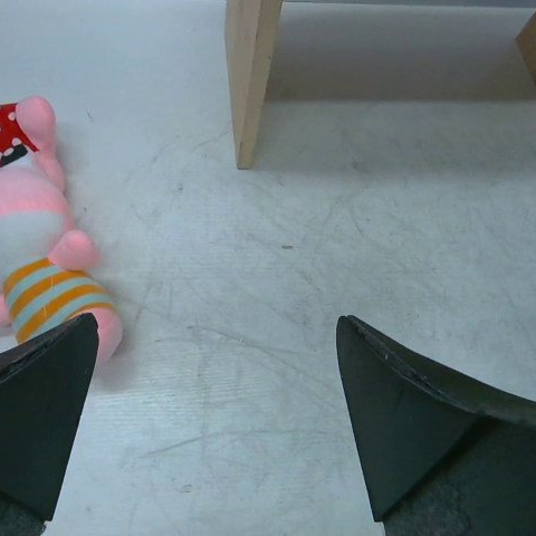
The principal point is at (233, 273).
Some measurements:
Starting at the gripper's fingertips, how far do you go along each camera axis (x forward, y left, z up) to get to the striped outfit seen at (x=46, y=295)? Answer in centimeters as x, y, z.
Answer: (16.5, 13.0, 0.1)
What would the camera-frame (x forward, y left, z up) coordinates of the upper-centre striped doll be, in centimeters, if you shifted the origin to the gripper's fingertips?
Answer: (16.8, 15.2, 3.7)
